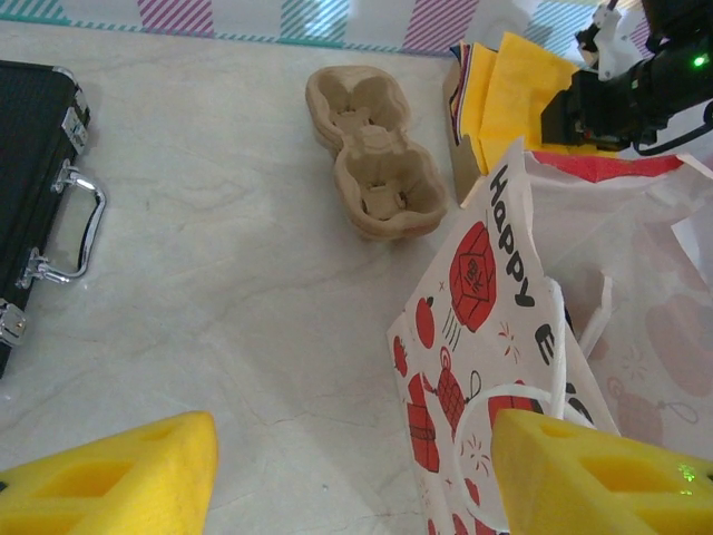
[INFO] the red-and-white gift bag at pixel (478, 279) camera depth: 23 cm.
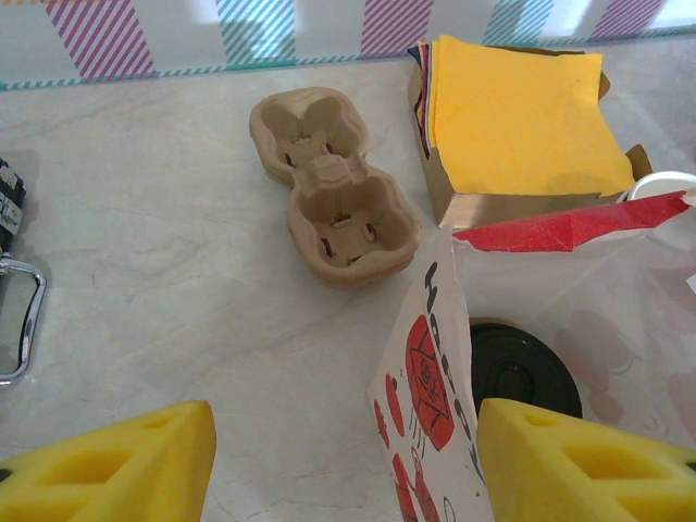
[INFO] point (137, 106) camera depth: 49 cm.
